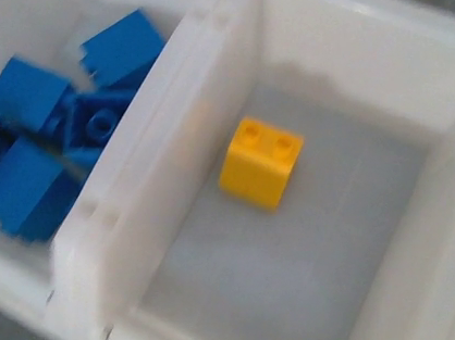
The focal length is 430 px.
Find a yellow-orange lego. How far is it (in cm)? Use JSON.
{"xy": [262, 154], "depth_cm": 19.8}
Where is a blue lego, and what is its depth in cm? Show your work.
Pixel: (120, 57)
Opposite edges: (93, 77), (158, 35)
Size in the image = √((158 - 93)² + (77 - 35)²) = 77 px
True size ≈ 4.0 cm
Depth = focal length · true size / size in the image = 430 · 4.0 / 77 = 22.3 cm
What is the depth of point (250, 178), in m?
0.21
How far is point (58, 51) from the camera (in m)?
0.26
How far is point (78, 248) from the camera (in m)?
0.15
